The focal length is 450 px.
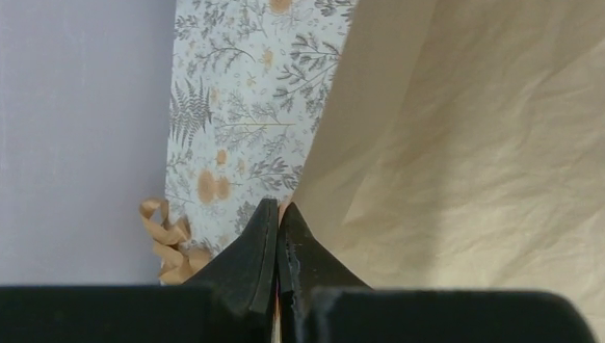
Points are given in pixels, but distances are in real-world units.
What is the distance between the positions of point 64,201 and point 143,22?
0.943ft

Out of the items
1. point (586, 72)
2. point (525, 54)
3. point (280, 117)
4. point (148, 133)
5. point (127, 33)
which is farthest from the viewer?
point (148, 133)

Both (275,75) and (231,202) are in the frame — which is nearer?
(275,75)

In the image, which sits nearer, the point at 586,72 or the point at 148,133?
the point at 586,72

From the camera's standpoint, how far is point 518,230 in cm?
30.5

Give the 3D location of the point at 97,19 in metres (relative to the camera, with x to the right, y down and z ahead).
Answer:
(-0.290, -0.215, 0.613)

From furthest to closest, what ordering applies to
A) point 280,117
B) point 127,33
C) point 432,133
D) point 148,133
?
point 148,133 → point 127,33 → point 280,117 → point 432,133

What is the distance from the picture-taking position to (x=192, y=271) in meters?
0.606

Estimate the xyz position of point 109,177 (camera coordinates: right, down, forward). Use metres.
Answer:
(-0.292, 0.008, 0.666)

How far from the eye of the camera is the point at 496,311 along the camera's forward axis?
0.033m

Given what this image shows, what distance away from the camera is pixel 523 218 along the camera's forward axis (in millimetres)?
303

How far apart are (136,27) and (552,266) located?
2.001 ft

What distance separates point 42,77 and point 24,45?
0.148ft

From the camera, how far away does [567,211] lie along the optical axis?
28.4cm

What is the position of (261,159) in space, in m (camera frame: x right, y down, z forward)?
(-0.047, -0.014, 0.505)

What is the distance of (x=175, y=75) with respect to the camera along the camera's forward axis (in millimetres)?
651

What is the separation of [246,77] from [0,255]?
409 mm

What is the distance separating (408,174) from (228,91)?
0.900 feet

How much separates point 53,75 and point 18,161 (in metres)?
0.124

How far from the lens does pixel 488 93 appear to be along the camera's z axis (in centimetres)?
31.6

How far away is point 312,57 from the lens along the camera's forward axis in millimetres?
442

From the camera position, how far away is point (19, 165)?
0.578m
